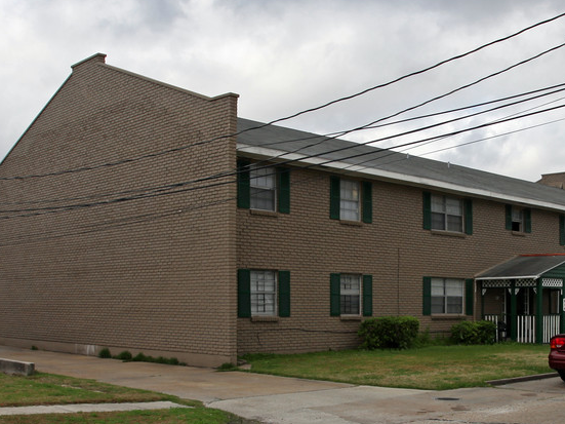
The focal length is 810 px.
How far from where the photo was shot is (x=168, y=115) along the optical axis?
23630mm

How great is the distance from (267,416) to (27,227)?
20689mm

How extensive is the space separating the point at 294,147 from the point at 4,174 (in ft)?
45.2

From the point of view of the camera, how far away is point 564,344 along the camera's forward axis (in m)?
16.1

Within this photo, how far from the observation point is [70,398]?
45.5 feet

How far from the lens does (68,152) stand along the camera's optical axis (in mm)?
28652

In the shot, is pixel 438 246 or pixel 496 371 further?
pixel 438 246

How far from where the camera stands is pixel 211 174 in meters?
21.6

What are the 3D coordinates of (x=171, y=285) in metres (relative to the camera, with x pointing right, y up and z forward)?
(-2.98, -2.04, 22.91)

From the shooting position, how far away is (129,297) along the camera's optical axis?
2464cm

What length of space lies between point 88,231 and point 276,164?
25.7 ft

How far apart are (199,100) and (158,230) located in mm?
3999

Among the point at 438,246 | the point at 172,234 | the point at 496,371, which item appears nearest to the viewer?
the point at 496,371

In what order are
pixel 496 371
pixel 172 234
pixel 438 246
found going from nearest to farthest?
pixel 496 371, pixel 172 234, pixel 438 246

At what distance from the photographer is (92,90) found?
27.3m

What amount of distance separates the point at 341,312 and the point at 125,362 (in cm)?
627

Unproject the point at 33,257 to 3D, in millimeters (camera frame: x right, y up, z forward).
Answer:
(-8675, -1604, 30227)

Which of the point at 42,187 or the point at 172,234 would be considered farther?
the point at 42,187

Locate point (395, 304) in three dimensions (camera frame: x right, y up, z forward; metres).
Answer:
(3.65, -2.99, 25.83)

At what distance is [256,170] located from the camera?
73.0ft

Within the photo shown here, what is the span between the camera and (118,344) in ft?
82.0

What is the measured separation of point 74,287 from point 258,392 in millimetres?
13852
